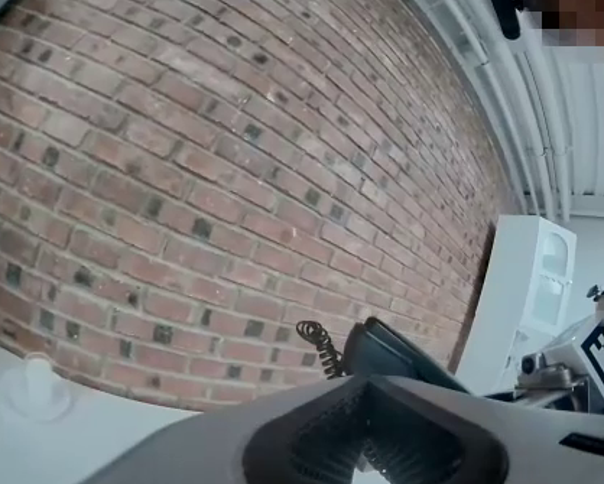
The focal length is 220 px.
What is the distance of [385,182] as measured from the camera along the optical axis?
667 mm

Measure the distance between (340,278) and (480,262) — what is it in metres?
1.062

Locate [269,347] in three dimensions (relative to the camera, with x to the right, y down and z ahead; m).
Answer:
(-0.092, 0.264, 0.529)

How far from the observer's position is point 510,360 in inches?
26.73

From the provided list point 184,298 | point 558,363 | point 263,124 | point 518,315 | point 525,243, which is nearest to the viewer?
point 558,363

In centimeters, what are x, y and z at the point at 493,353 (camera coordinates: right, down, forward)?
(97.1, 58.1, 75.6)

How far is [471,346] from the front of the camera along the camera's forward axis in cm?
87.0

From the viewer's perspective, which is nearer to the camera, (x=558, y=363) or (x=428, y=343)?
(x=558, y=363)

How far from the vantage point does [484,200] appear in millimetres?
1035

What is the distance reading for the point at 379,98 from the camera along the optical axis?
0.643 m

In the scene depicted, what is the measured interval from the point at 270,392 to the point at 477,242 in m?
1.284

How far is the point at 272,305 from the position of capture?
20.98 inches

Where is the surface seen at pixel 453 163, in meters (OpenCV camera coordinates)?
(0.687, -0.397, 0.850)

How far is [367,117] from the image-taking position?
62.6cm

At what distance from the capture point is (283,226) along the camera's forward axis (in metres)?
0.540

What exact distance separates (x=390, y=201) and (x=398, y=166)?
13.2 cm

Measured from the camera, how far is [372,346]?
0.150 meters

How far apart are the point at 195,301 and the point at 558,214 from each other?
2.844 metres

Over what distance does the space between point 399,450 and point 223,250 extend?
1.565 feet

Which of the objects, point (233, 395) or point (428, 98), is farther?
point (428, 98)

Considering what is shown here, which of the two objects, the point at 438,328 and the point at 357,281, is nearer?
the point at 357,281

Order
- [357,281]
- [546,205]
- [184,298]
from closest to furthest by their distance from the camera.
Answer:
[184,298]
[357,281]
[546,205]

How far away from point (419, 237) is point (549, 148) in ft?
4.837
